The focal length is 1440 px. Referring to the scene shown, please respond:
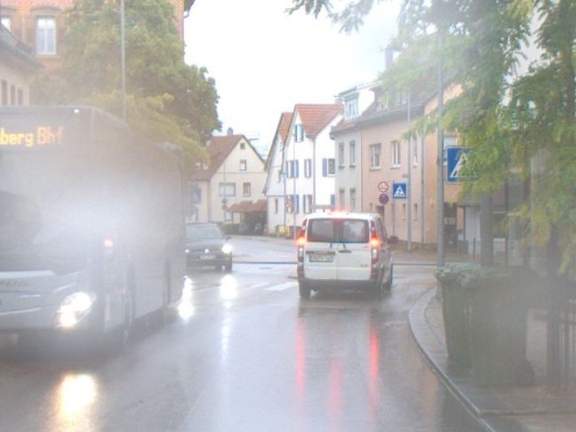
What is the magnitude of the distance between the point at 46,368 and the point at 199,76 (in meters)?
45.8

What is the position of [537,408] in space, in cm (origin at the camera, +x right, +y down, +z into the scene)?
(221, 163, 1277)

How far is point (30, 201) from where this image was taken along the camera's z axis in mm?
17230

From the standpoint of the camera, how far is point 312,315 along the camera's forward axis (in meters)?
31.3

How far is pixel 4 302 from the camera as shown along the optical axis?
55.9 feet

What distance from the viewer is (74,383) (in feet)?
56.3

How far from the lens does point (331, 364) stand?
102 ft

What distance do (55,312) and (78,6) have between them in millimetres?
49175

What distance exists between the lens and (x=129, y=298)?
19.6m

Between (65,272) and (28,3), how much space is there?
5315 centimetres

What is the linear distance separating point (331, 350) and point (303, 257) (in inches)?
79.8

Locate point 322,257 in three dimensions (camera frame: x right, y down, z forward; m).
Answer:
(0.74, 0.86, 31.24)

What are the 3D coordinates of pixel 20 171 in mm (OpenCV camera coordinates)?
(-3253, -520, 17389)

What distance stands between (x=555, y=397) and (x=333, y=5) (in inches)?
156

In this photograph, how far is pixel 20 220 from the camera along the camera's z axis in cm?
1714

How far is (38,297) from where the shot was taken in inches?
672

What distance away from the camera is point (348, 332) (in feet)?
102
